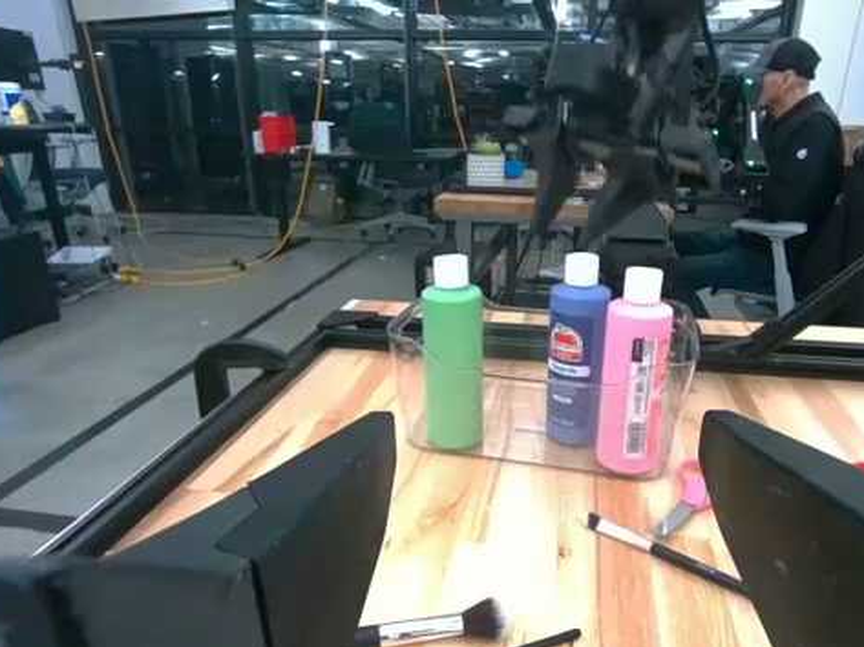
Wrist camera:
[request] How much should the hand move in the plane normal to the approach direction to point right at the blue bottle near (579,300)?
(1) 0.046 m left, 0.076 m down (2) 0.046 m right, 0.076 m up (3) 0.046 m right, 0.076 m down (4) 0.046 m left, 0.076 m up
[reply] 3
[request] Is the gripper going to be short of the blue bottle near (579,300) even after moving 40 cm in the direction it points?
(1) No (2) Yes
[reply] 1
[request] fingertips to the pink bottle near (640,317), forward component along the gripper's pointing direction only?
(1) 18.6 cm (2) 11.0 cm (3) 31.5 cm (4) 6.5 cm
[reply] 3
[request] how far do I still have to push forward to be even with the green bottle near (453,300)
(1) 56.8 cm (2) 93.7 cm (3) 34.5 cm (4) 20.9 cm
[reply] 3
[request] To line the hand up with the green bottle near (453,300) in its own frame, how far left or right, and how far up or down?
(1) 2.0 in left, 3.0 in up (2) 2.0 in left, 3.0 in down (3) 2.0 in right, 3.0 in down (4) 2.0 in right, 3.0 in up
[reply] 2
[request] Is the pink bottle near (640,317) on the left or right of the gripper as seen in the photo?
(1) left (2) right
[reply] 2
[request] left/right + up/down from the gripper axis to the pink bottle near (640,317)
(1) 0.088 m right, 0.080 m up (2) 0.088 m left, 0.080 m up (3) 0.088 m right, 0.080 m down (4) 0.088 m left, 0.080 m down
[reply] 3
